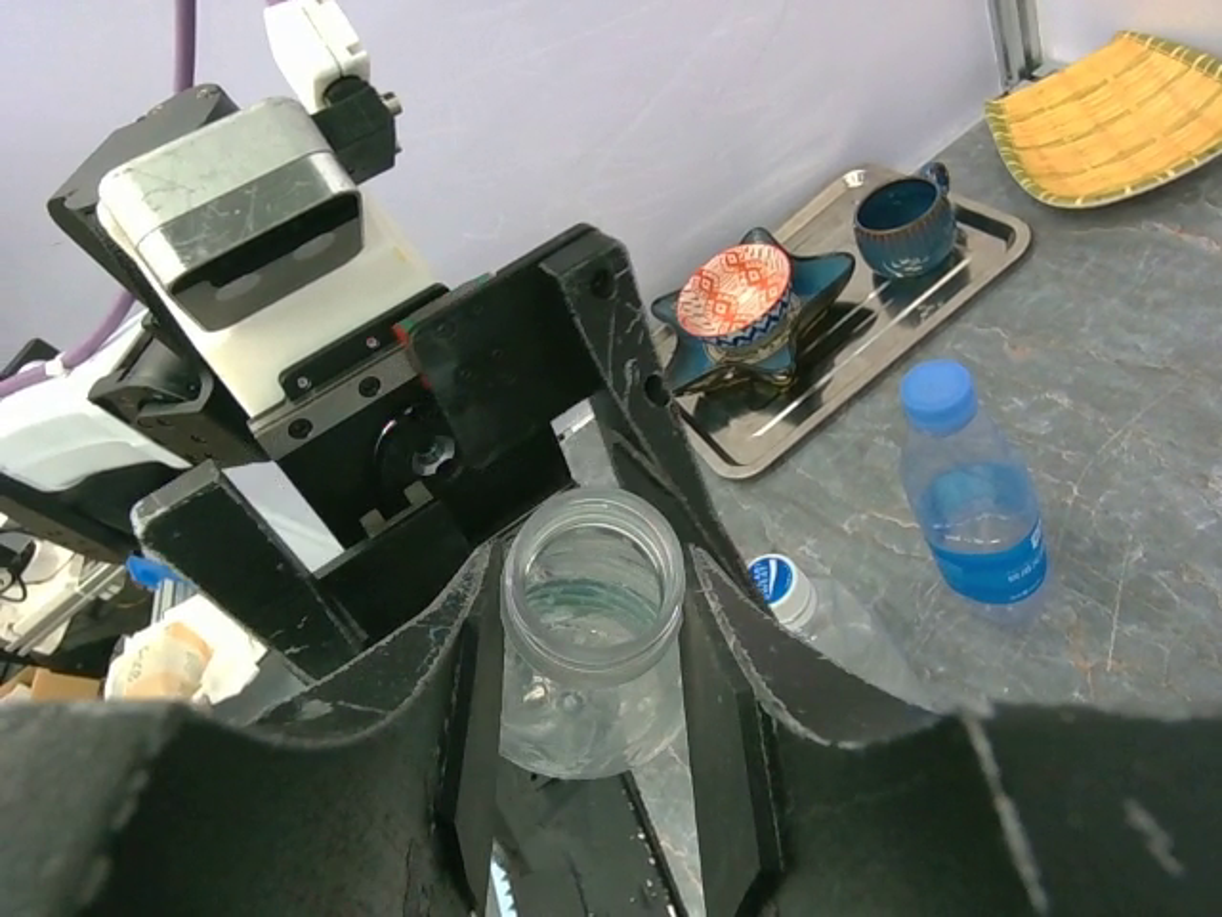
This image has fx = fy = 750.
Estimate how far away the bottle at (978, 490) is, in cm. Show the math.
Physical size ≈ 6.0 cm
Endpoints: (917, 518), (1025, 469)
Apparent size = √((1025 − 917)² + (518 − 469)²) = 119 px
Depth = focal length × physical size / apparent size = 750 × 6.0 / 119 = 37.8 cm
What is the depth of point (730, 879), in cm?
8.7
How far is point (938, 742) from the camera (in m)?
0.040
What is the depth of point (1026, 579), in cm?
43.0
